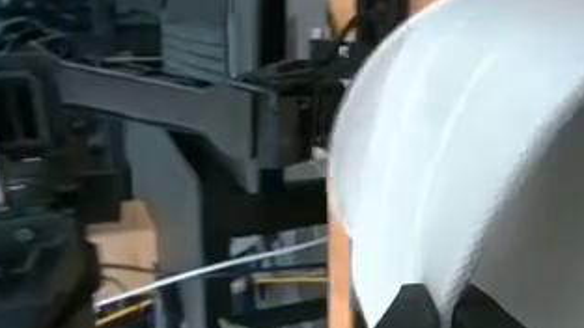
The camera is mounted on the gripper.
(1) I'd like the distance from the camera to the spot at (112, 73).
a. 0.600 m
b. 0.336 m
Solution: a
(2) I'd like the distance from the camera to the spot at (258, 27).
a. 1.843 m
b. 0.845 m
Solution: b
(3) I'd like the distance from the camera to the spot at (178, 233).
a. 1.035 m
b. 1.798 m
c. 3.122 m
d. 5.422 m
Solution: a
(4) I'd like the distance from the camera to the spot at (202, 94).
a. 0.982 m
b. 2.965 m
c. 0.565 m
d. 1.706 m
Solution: c
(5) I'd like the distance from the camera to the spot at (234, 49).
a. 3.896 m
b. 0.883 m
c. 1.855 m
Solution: b
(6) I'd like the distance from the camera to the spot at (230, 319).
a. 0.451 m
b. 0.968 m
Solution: b
